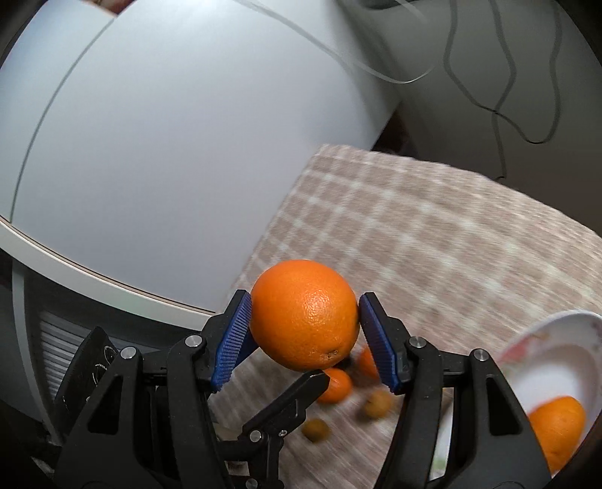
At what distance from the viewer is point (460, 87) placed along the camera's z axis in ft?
0.93

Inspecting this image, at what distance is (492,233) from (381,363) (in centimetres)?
17.0

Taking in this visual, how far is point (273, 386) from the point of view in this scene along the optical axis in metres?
0.23

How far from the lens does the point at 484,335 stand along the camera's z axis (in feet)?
0.43

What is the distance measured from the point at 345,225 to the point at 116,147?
1.001 ft

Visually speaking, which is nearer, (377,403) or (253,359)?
(377,403)

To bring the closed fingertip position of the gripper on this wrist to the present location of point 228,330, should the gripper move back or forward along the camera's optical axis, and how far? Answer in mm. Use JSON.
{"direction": "back", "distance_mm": 47}

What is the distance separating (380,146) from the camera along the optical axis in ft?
1.85

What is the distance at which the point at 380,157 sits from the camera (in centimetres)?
27.1

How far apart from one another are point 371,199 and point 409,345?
20.8 centimetres

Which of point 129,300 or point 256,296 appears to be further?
point 129,300

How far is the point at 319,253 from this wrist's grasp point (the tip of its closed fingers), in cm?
14.8

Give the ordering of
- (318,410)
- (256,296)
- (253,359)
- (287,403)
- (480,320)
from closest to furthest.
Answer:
(287,403) < (256,296) < (480,320) < (318,410) < (253,359)

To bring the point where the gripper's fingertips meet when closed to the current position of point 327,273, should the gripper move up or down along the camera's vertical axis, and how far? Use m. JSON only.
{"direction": "up", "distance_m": 0.018}

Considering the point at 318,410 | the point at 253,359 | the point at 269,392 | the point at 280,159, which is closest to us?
the point at 318,410

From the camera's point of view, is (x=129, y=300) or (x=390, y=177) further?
(x=129, y=300)

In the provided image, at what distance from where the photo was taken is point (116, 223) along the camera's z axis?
0.24m

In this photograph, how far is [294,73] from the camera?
301mm

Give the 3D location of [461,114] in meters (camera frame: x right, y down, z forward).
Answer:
(0.330, -0.255, 0.347)

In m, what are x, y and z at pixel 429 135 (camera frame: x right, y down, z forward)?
(0.328, -0.264, 0.490)

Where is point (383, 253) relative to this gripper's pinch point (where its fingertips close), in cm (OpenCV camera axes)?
(8.0, -2.1, 9.3)

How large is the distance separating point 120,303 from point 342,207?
14.02 inches

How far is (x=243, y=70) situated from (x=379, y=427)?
1.470ft

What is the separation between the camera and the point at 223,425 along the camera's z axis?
244mm

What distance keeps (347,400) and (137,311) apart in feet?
1.06

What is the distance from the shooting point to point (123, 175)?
0.730 feet

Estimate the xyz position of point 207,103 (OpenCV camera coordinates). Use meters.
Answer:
(-0.127, -0.179, 0.253)
